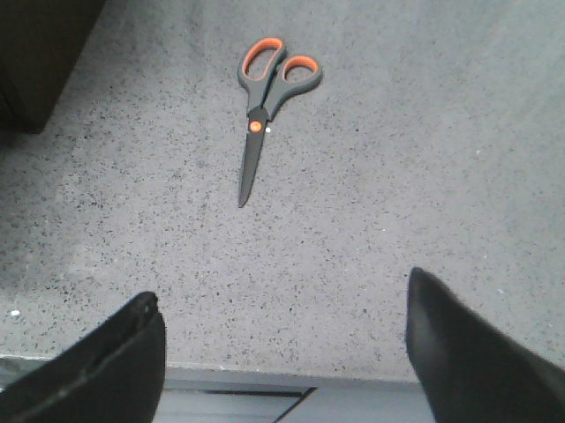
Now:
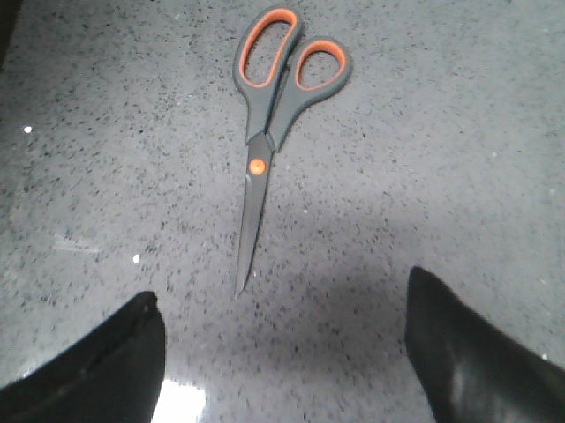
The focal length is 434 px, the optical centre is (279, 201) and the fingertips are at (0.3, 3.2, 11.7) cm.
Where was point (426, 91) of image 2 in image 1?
[378, 90]
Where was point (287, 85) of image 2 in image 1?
[276, 81]
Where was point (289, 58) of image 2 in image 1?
[277, 66]
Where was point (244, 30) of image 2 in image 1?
[245, 51]
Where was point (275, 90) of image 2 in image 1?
[268, 84]
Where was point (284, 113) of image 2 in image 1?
[275, 96]
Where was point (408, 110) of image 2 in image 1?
[365, 101]
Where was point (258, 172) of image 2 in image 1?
[256, 130]
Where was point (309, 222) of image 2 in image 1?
[295, 165]
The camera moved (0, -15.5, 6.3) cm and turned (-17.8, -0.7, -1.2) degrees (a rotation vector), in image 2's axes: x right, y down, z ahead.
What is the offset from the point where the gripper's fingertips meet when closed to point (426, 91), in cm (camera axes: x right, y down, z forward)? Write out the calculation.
Match in image 1: (378, 90)
Lens distortion: small
With the camera's turn undone = (378, 90) rotated by (17.8, 0.7, 1.2) degrees = (402, -70)
Parallax in y = -70 - 91 = -161 px
Pixels from centre = -70 - 201 = -271 px
Depth = (focal length · move down - pixels from centre · move ahead) / parallax = (434 · (-15.5) - (-271) · 6.3) / (-161) = (-6727 - (-1707.3)) / (-161) = -5019.7 / (-161) = 31.2 cm
Right of the camera = (x - centre x) · depth / focal length = (426 - 279) · 31.2 / 434 = 10.6 cm
Down from the camera = (y - centre y) · depth / focal length = (91 - 201) · 31.2 / 434 = -7.9 cm
From the fingertips = (right, down, depth) - fingertips = (10.6, -7.9, 31.2) - (0.3, 3.2, 11.7) = (10.3, -11.1, 19.5) cm
Would the fingertips close on that exact spot? no
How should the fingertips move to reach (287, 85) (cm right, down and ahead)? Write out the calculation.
Match in image 1: (276, 81)
Lens distortion: small
With the camera's turn undone = (276, 81) rotated by (17.8, 0.7, 1.2) degrees = (286, -84)
Parallax in y = -84 - 85 = -169 px
Pixels from centre = -84 - 201 = -285 px
Depth = (focal length · move down - pixels from centre · move ahead) / parallax = (434 · (-15.5) - (-285) · 6.3) / (-169) = (-6727 - (-1795.5)) / (-169) = -4931.5 / (-169) = 29.2 cm
Right of the camera = (x - centre x) · depth / focal length = (287 - 279) · 29.2 / 434 = 0.5 cm
Down from the camera = (y - centre y) · depth / focal length = (85 - 201) · 29.2 / 434 = -7.8 cm
From the fingertips = (right, down, depth) - fingertips = (0.5, -7.8, 29.2) - (0.3, 3.2, 11.7) = (0.2, -11.0, 17.5) cm
Would the fingertips close on that exact spot? no
